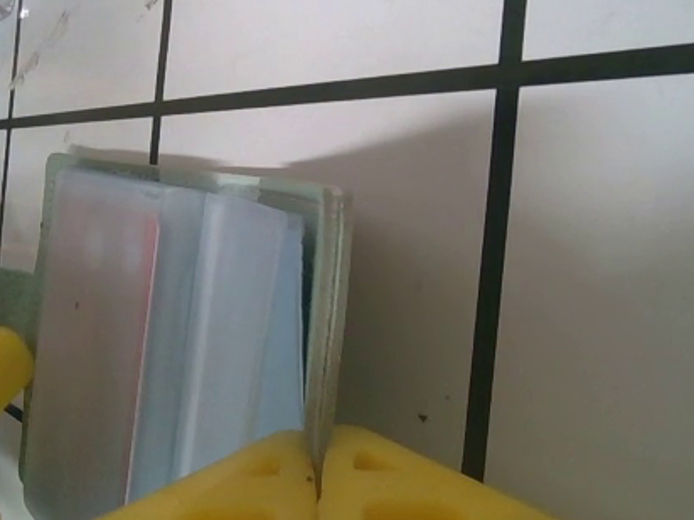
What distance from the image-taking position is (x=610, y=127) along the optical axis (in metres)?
0.094

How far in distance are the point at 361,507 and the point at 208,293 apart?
0.066 m

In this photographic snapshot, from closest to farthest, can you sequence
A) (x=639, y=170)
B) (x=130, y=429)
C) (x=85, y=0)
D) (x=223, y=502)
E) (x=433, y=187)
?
(x=223, y=502) < (x=639, y=170) < (x=433, y=187) < (x=130, y=429) < (x=85, y=0)

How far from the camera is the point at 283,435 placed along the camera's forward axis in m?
0.089

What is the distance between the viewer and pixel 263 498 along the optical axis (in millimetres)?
72

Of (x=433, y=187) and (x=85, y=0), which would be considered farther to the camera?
(x=85, y=0)

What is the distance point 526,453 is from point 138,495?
0.082 meters

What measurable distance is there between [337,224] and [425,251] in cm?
1.6

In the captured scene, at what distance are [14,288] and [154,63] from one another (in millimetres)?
83

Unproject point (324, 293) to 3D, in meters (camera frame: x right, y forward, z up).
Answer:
(-0.004, 0.110, -0.005)

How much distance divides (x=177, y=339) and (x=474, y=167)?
0.068 m

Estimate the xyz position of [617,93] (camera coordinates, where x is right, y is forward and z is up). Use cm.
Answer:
(3.8, 9.4, 2.3)

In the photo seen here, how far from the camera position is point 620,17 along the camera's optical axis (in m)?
0.093

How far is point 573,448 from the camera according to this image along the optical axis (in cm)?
9.7

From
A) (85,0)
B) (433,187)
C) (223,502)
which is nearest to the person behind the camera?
(223,502)

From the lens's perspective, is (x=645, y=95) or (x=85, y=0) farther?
(x=85, y=0)

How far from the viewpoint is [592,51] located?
0.314 ft

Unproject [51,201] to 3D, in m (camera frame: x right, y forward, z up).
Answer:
(-0.085, 0.186, 0.017)

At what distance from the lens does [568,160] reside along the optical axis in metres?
0.098

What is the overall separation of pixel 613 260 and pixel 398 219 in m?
0.037

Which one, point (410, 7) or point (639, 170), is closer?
point (639, 170)

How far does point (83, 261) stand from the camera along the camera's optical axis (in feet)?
0.525

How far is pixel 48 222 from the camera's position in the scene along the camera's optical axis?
18.3 centimetres
